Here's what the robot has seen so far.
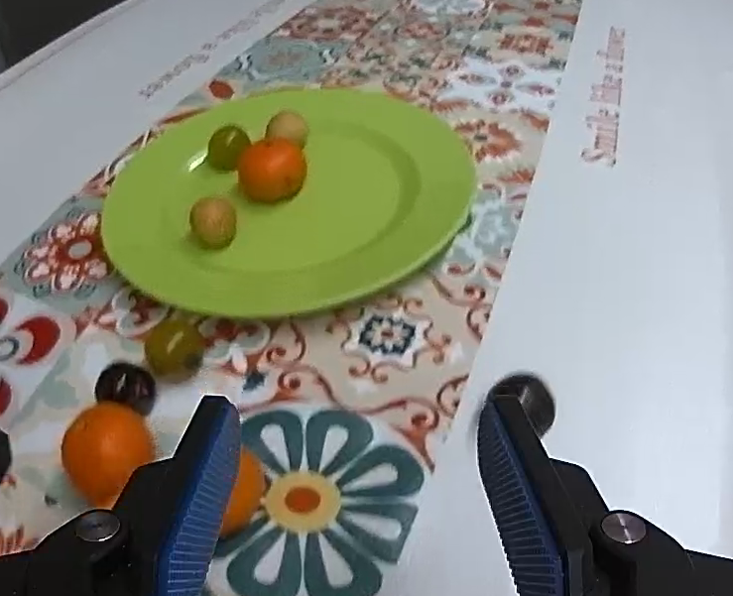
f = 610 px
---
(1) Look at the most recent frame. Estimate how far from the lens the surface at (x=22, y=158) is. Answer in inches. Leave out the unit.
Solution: 17
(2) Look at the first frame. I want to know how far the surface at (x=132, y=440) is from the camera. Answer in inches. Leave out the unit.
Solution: 9
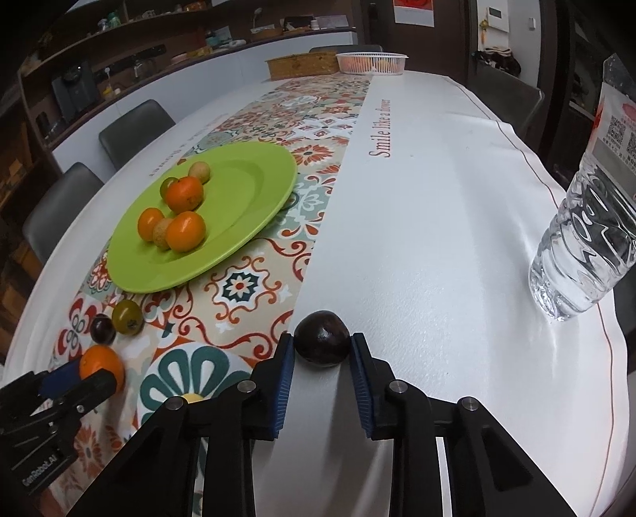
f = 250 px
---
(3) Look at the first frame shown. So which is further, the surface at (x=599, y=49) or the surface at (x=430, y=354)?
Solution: surface at (x=599, y=49)
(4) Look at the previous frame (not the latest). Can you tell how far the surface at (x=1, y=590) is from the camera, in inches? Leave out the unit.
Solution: 3
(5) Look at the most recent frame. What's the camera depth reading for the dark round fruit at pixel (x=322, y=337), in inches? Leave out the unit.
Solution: 4
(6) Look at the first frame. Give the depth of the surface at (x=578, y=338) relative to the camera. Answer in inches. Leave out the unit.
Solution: 11
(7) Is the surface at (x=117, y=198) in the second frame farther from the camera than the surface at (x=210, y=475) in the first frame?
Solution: Yes
